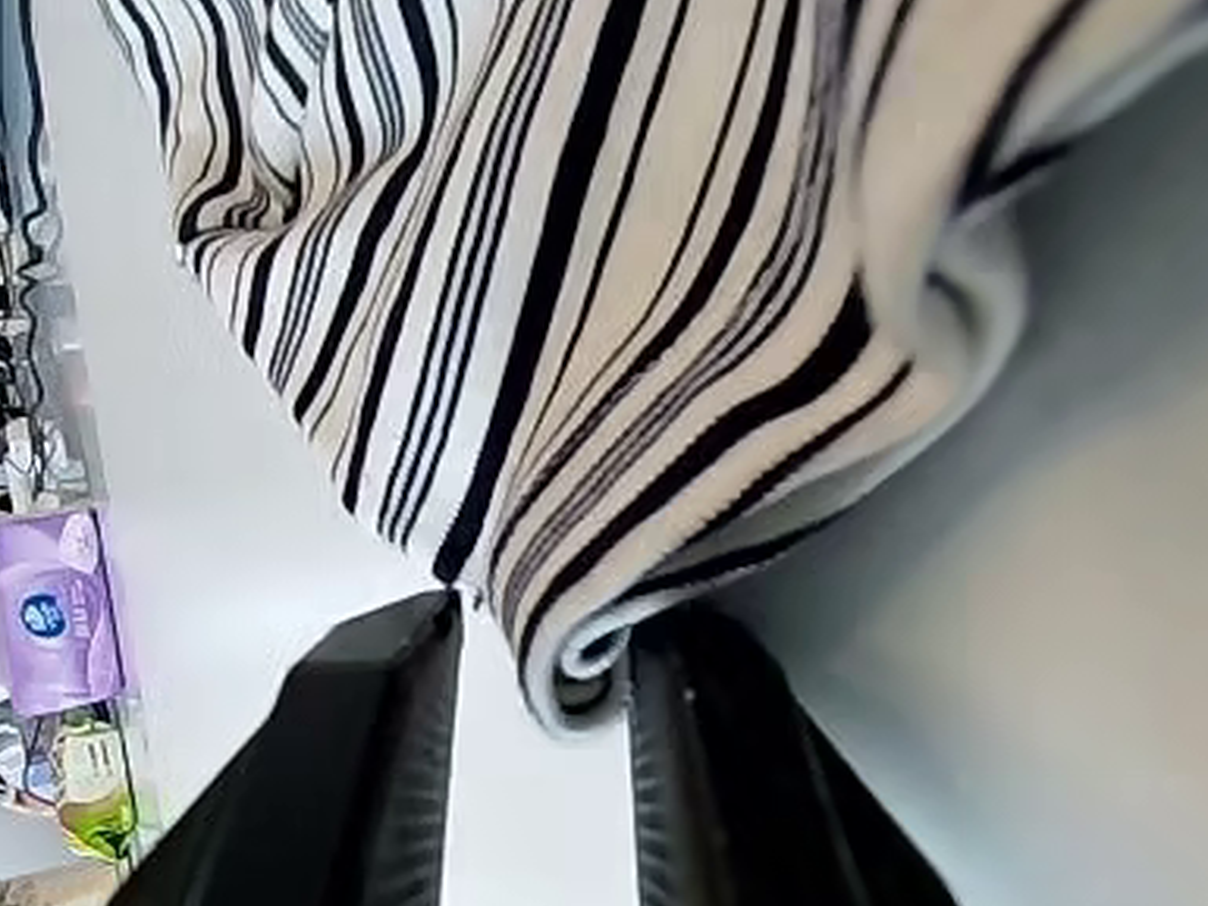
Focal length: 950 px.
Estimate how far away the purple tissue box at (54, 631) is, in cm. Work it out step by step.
Real size ≈ 13.7 cm
Edges: (35, 516), (68, 707)
Size in pixels = √((68 - 35)² + (707 - 516)²) = 194 px
Distance = focal length × real size / size in pixels = 950 × 13.7 / 194 = 67.1 cm
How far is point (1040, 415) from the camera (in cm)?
6.7
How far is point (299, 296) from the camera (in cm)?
16.0
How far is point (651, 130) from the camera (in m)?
0.085
